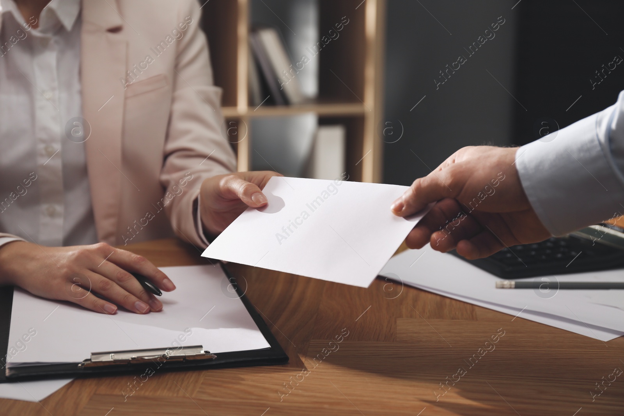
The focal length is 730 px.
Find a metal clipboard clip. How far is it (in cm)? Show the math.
Pixel: (148, 356)
Endpoints: (78, 364), (214, 354)
Span in the image = sqrt((214 - 78)^2 + (364 - 354)^2) = 136 px
Actual span ≈ 11.4 cm
Distance = focal length * actual span / span in the image = 730 * 11.4 / 136 = 61.2 cm
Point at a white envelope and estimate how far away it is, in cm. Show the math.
Pixel: (318, 229)
Endpoints: (203, 252), (426, 211)
Span in the image = sqrt((426 - 203)^2 + (252 - 211)^2) = 227 px
Actual span ≈ 21.4 cm
Distance = focal length * actual span / span in the image = 730 * 21.4 / 227 = 68.8 cm
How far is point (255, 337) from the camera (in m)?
0.658
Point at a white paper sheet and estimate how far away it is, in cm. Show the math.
Pixel: (136, 330)
Endpoints: (11, 334), (246, 312)
Span in the image = sqrt((246 - 11)^2 + (334 - 312)^2) = 236 px
Actual span ≈ 21.9 cm
Distance = focal length * actual span / span in the image = 730 * 21.9 / 236 = 67.7 cm
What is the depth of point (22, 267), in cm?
75.6
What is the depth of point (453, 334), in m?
0.687
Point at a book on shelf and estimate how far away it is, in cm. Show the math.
Pixel: (276, 66)
Endpoints: (258, 29), (292, 103)
Span in the image = sqrt((292 - 258)^2 + (103 - 29)^2) = 81 px
Actual span ≈ 19.1 cm
Distance = focal length * actual span / span in the image = 730 * 19.1 / 81 = 172.1 cm
